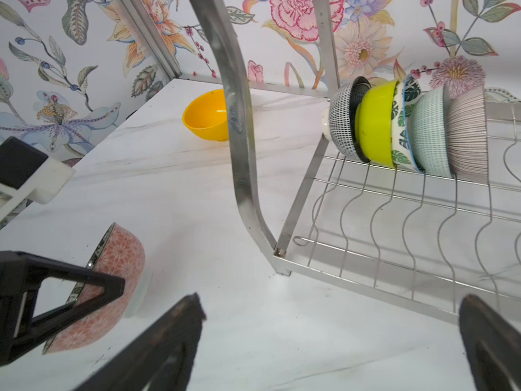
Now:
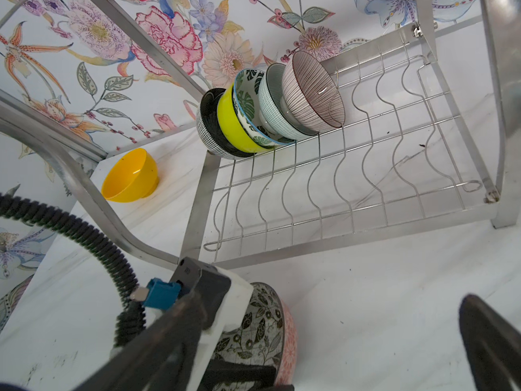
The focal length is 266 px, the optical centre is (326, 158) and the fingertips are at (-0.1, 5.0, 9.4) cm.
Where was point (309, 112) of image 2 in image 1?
[479, 159]
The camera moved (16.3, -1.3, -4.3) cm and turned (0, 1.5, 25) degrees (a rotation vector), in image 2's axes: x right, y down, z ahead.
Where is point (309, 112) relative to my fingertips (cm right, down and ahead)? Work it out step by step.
Match in image 1: (479, 159)
Lens distortion: small
Corrected for the turn = (479, 159) rotated by (0, -1.5, -25) degrees = (456, 97)
Disparity in x = 456 - 309 = 147 px
Pixels from centre = 456 - 326 = 130 px
Depth = (focal length · move right - pixels from centre · move ahead) / disparity = (266 · 16.3 - 130 · (-4.3)) / 147 = (4335.8 - (-559)) / 147 = 4894.8 / 147 = 33.3 cm
Right of the camera ≈ -2.1 cm
Down from the camera ≈ -5.4 cm
Offset = (right, down, depth) - fingertips = (-2.1, -5.4, 33.3) - (-0.1, 5.0, 9.4) = (-2.0, -10.4, 23.9) cm
Between the fingers? no
